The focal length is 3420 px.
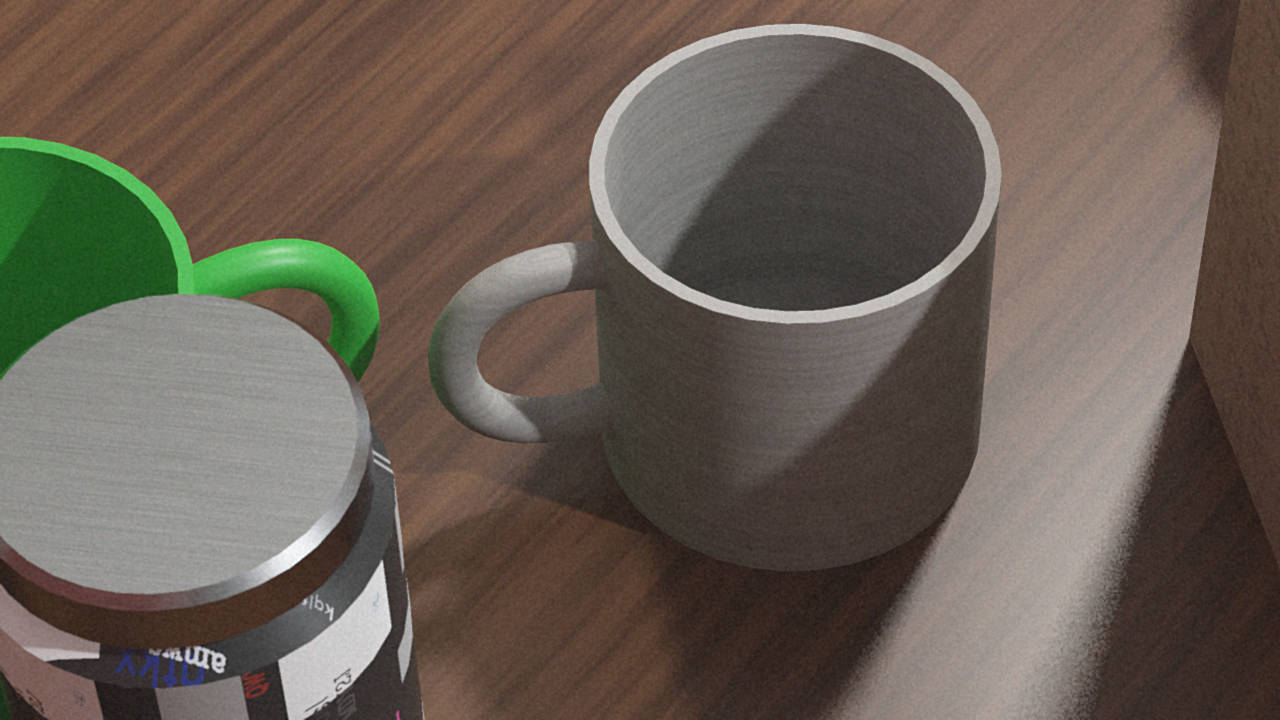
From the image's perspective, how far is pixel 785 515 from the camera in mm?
702

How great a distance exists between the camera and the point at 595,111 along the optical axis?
2.639ft

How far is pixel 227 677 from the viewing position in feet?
1.901

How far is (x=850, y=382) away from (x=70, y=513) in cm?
16.8

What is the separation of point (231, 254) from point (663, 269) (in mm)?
108

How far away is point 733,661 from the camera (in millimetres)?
701

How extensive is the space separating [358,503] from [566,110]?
238 mm

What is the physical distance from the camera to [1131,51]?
0.813 meters

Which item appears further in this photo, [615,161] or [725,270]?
[725,270]

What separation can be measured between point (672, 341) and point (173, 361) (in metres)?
0.115

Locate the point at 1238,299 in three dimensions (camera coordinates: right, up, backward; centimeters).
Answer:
(12.5, 1.3, -71.2)

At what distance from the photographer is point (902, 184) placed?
72.8cm

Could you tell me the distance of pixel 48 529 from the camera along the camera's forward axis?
0.576 meters

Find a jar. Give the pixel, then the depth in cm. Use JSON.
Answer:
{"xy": [197, 524], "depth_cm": 57.6}

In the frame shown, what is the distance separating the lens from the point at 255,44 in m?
0.822

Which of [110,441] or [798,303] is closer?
[110,441]

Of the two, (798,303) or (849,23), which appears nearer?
(798,303)

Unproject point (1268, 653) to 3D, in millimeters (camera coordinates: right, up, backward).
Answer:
(129, -60, -700)
